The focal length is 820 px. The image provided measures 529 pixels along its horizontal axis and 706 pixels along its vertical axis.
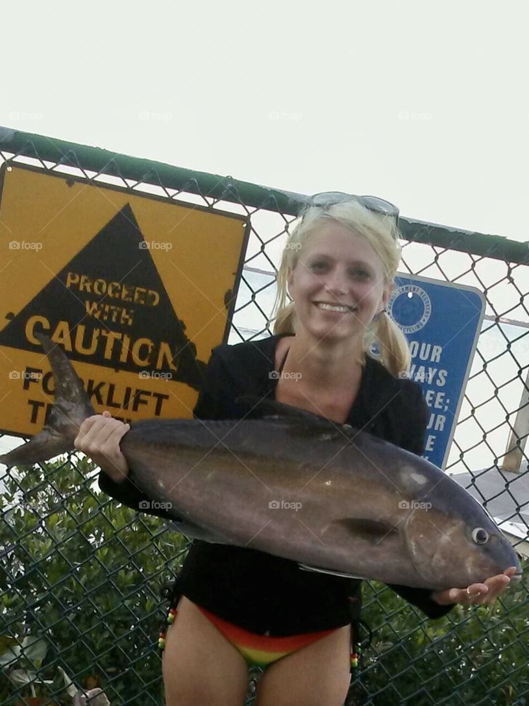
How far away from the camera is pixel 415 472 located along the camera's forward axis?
2247 mm

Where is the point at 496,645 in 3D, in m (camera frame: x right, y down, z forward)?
(0.94, 1.19, 3.32)

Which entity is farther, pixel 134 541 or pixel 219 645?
pixel 134 541

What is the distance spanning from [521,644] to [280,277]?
1.93 metres

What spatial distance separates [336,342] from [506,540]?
726 millimetres

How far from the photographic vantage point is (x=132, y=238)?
250 centimetres

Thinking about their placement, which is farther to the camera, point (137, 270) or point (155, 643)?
point (155, 643)

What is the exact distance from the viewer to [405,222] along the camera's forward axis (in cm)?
259

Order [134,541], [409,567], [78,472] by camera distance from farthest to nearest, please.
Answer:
[134,541] > [78,472] > [409,567]

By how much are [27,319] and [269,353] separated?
0.75 m

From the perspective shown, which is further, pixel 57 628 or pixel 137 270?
pixel 57 628

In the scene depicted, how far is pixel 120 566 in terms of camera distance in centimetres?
301

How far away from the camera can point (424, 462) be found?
7.47 ft

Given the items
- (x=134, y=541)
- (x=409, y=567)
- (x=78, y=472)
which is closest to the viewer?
(x=409, y=567)

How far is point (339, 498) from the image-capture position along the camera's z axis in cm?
224

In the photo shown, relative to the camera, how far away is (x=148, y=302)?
253cm

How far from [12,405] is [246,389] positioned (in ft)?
2.42

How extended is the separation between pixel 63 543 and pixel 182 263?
1222 mm

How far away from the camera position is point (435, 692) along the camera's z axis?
11.1 ft

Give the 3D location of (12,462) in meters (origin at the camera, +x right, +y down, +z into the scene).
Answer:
(-0.70, 0.30, 2.29)

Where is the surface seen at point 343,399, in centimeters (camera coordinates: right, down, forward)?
(23, 14, 244)

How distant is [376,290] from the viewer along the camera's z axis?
237 cm

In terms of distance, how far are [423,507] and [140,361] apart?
963 millimetres
